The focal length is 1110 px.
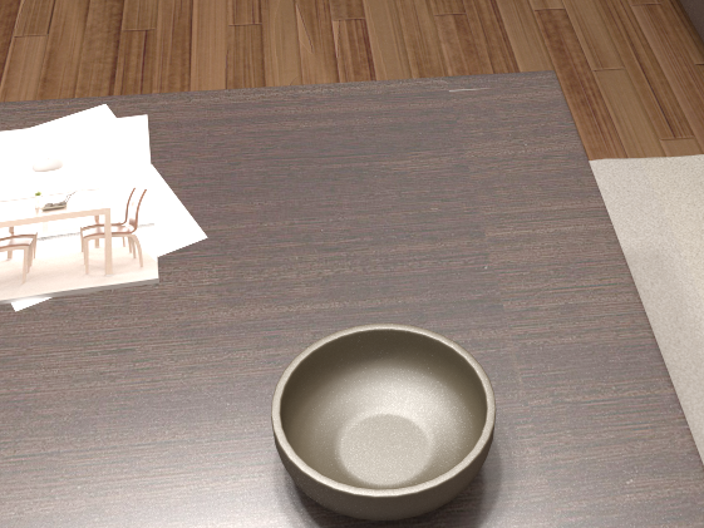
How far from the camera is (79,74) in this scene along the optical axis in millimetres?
2669

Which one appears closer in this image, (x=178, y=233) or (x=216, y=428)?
(x=216, y=428)

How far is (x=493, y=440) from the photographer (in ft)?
3.76

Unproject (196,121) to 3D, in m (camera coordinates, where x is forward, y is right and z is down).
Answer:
(1.57, -0.21, -0.20)

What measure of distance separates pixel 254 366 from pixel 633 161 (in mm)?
1383

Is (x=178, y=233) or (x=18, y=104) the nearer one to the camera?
(x=178, y=233)

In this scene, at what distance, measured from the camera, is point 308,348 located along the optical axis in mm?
1142

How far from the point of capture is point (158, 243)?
1.39 meters

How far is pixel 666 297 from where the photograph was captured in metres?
2.06

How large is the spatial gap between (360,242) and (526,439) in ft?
1.17

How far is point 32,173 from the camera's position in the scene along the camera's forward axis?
4.87ft

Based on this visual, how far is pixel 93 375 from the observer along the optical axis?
1.23 metres

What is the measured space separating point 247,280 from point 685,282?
3.52 feet

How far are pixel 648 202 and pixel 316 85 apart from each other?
93cm

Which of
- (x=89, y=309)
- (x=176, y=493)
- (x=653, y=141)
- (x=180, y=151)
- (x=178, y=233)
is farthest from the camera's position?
(x=653, y=141)

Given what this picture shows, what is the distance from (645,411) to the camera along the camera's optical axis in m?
1.17

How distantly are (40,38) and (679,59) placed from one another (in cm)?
155

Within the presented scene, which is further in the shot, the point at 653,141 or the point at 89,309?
the point at 653,141

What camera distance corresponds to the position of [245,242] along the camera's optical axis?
1.38 m

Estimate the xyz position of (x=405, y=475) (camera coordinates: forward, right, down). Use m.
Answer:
(1.11, 0.05, 0.21)

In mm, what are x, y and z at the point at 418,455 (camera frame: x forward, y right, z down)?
(1125, 68, 195)

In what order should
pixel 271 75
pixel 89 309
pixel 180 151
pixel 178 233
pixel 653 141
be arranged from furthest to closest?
1. pixel 271 75
2. pixel 653 141
3. pixel 180 151
4. pixel 178 233
5. pixel 89 309

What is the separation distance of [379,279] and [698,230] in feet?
3.59
